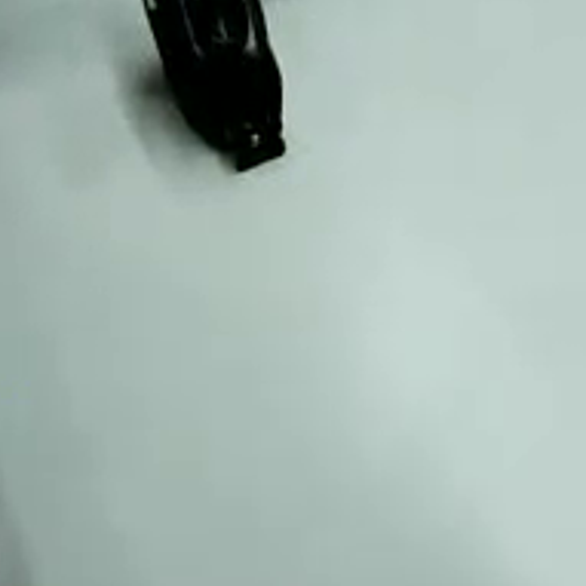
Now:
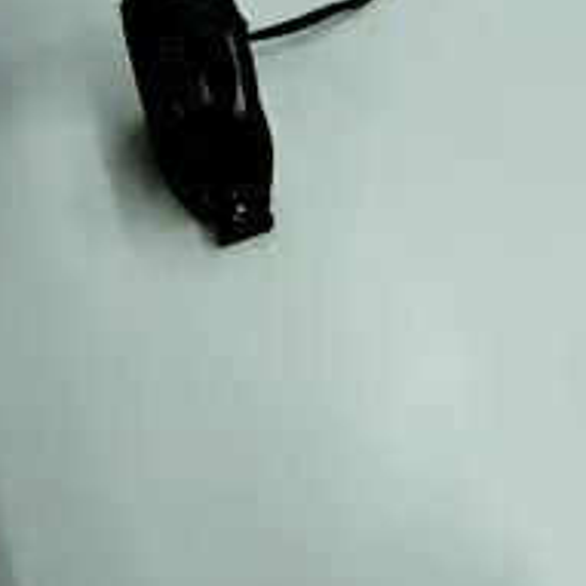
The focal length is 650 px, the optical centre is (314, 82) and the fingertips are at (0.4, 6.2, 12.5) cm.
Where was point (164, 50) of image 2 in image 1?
out of view
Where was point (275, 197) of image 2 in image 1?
[285, 126]
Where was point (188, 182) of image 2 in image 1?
[205, 117]
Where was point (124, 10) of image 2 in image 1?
out of view
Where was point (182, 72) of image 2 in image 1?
[201, 16]
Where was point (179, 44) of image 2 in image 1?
out of view
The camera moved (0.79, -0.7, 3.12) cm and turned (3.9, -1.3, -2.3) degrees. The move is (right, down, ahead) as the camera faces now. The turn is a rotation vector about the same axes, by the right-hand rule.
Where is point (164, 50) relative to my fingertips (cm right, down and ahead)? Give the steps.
In image 1: out of view, so can't triangulate
Estimated depth ≈ 23.4 cm
Right of the camera = (x − centre x) × depth / focal length = (164 − 314) × 23.4 / 650 = -5.4 cm
Down from the camera = (y − centre y) × depth / focal length = (50 − 82) × 23.4 / 650 = -1.2 cm
Offset = (right, down, depth) − fingertips = (-5.4, -1.2, 23.4) − (0.4, 6.2, 12.5) = (-5.8, -7.4, 10.9) cm
Would the fingertips close on that exact spot? no
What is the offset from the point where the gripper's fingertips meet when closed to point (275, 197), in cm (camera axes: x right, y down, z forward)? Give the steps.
In image 1: (285, 126)
Lens distortion: small
Corrected for the turn = (285, 126) rotated by (-3.9, 1.3, 2.3) degrees = (297, 170)
Disparity in y = 170 − 197 = -27 px
Pixels from centre = 170 − 82 = 88 px
Depth = (focal length × move down − pixels from centre × move ahead) / disparity = (650 × (-0.7) − 88 × 3.12) / (-27) = (-455 − 274.56) / (-27) = -729.56 / (-27) = 27.0 cm
Right of the camera = (x − centre x) × depth / focal length = (275 − 314) × 27.0 / 650 = -1.6 cm
Down from the camera = (y − centre y) × depth / focal length = (197 − 82) × 27.0 / 650 = 4.8 cm
Offset = (right, down, depth) − fingertips = (-1.6, 4.8, 27.0) − (0.4, 6.2, 12.5) = (-2.0, -1.4, 14.5) cm
Would the fingertips close on that exact spot? no
